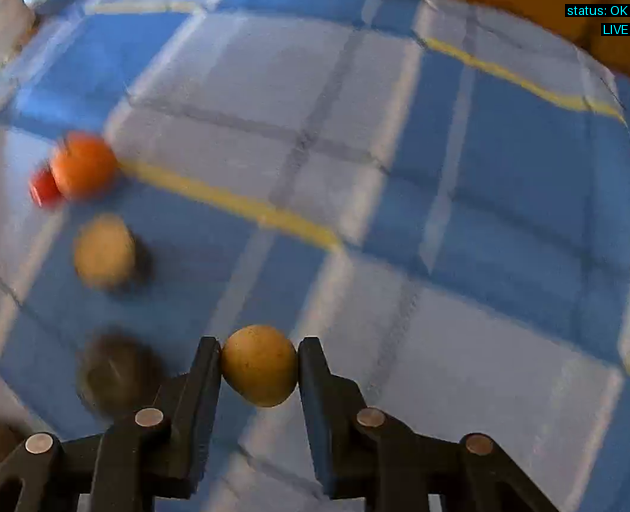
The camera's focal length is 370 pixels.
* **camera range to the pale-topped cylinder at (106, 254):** 15.5 cm
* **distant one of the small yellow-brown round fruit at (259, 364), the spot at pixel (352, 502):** The spot at pixel (352, 502)
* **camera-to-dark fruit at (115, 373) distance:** 14.0 cm
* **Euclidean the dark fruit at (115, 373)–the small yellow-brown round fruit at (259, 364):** 8.3 cm
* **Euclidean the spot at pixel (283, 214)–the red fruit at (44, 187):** 15.1 cm
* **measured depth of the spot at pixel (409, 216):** 17.8 cm
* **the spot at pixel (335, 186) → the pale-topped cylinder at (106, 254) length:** 12.0 cm
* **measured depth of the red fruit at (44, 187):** 17.8 cm
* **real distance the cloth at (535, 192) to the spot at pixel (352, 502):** 18.3 cm
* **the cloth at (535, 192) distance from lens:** 17.8 cm
